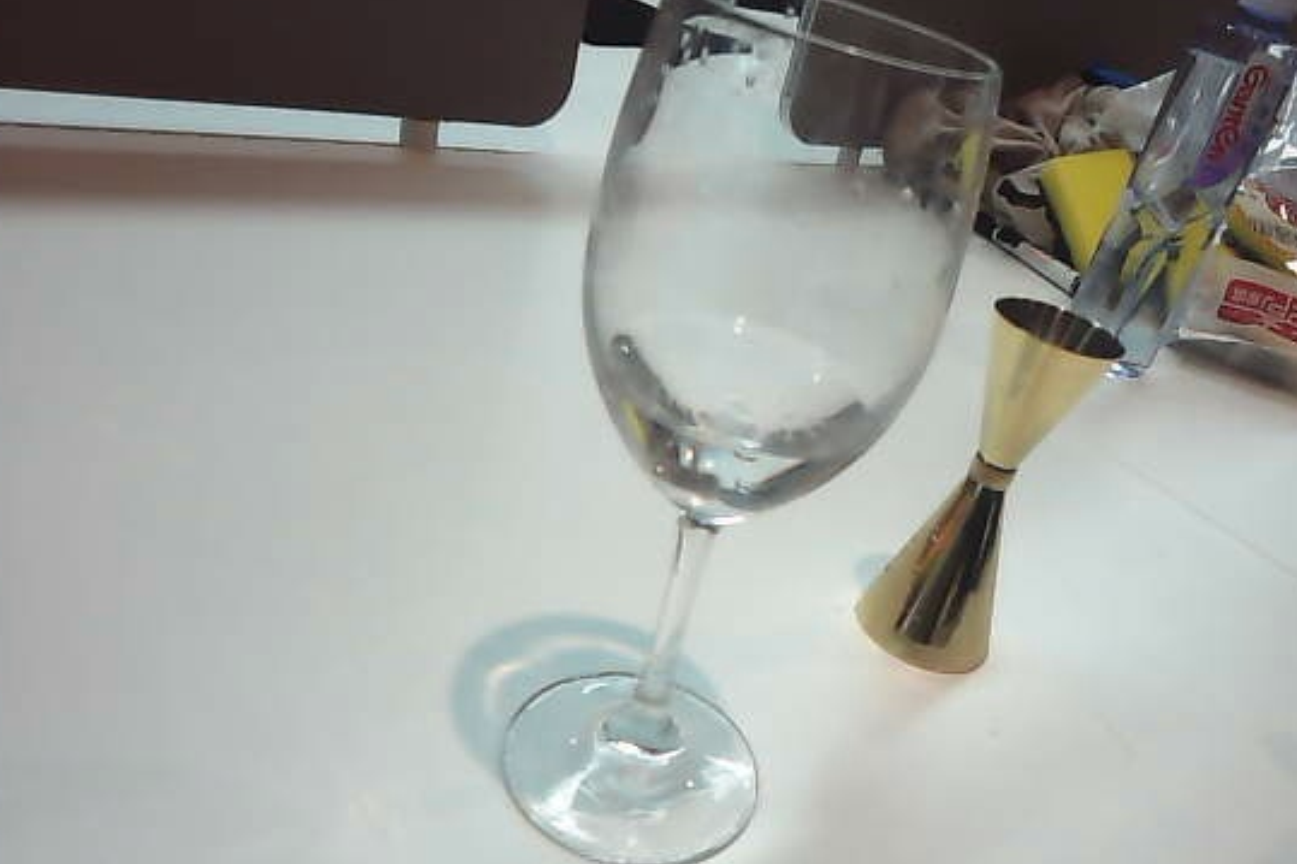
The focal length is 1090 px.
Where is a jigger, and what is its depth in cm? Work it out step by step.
Pixel: (922, 607)
Edge pixels: (907, 662), (1069, 310)
Apparent size = sqrt((1069 - 907)^2 + (662 - 310)^2) = 387 px
True size ≈ 13.2 cm
Distance = focal length * true size / apparent size = 1090 * 13.2 / 387 = 37.2 cm
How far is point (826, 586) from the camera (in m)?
0.42
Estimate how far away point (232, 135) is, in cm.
64.3
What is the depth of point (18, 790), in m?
0.26
